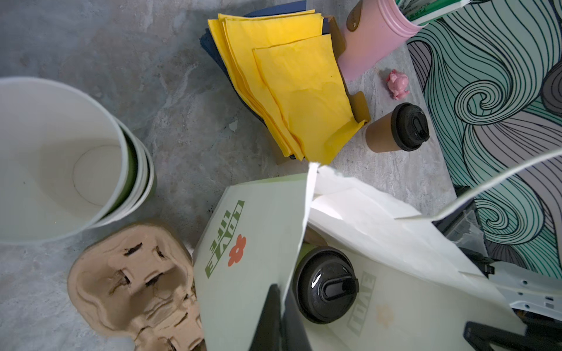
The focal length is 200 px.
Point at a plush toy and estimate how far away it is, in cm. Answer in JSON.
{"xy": [397, 81], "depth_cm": 47.4}
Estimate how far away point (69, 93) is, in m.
0.120
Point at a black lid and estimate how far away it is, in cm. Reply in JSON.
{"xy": [408, 121], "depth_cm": 37.1}
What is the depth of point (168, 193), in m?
0.302
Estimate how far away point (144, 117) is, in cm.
29.7
